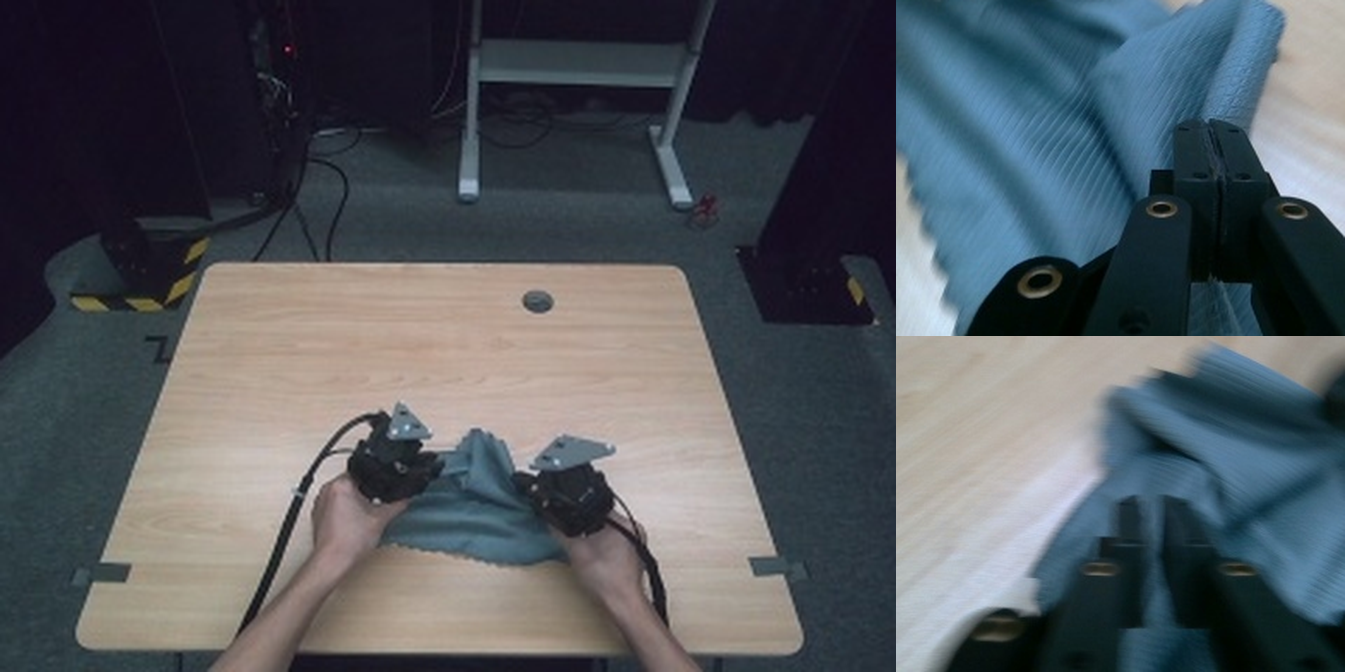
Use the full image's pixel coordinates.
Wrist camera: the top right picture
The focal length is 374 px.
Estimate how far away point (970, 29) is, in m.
0.175
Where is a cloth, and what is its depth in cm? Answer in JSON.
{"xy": [1025, 120], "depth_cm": 14.7}
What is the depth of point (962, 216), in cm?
12.4
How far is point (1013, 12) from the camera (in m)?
0.177
